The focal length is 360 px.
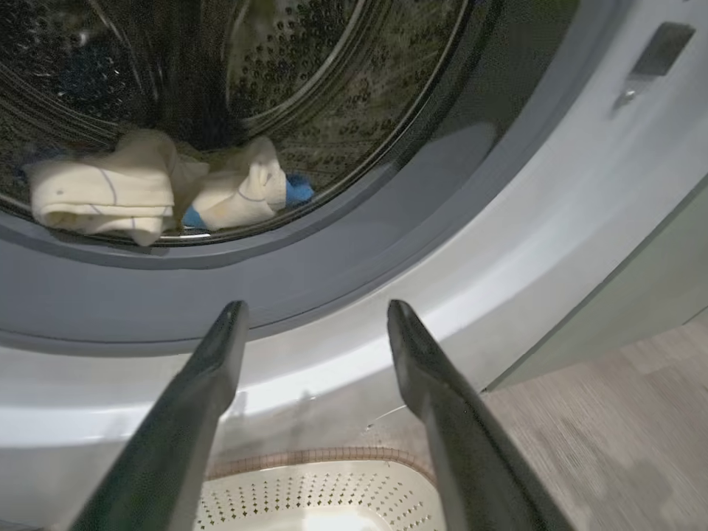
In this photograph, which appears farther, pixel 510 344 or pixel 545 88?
pixel 510 344

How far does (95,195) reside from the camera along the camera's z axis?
7.58 inches

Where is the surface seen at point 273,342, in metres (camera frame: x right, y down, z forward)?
(-0.056, 0.053, 0.243)

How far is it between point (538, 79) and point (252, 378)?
0.25 meters

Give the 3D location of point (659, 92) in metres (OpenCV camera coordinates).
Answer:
(0.141, -0.080, 0.172)

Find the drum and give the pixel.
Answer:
(291, 74)

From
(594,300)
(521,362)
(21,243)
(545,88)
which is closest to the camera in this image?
(545,88)

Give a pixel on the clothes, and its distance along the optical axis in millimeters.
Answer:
[102,192], 195 millimeters

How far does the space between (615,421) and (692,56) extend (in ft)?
2.17

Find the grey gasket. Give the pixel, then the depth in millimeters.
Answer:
(69,294), 186 millimeters

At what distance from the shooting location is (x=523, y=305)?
279 mm

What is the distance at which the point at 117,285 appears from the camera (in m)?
0.20

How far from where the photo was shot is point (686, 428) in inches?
25.93

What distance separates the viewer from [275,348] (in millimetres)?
250

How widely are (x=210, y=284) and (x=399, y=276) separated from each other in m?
0.12

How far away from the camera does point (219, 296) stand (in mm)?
224

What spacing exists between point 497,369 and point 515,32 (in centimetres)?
35.2

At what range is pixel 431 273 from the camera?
0.24 m

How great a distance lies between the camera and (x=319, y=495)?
0.39 meters

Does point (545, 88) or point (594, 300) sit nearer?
point (545, 88)
